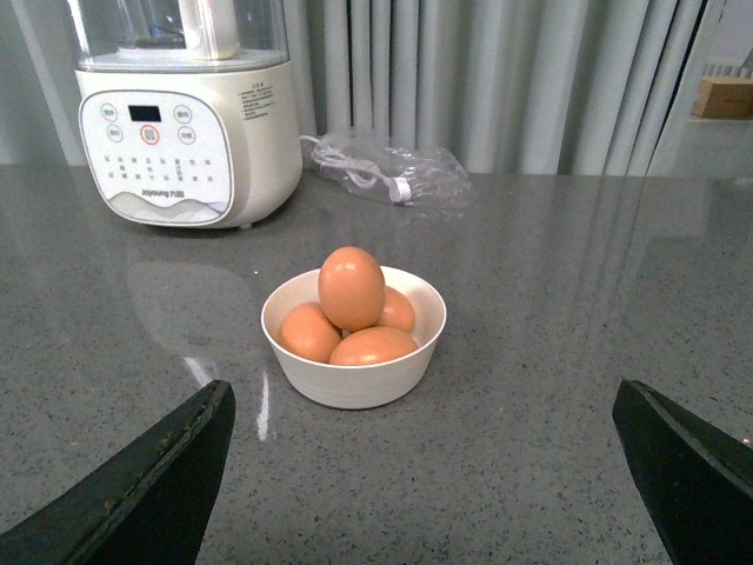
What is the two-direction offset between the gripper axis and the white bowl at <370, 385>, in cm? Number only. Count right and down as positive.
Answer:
(-1.3, 11.1)
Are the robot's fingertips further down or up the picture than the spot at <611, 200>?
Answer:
down
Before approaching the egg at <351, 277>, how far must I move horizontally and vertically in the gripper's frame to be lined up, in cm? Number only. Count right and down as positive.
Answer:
(-2.4, 6.4)
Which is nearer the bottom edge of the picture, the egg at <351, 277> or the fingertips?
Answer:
the fingertips
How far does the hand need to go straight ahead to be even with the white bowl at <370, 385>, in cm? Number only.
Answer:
12.7
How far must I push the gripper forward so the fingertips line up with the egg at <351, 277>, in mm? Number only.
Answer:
169
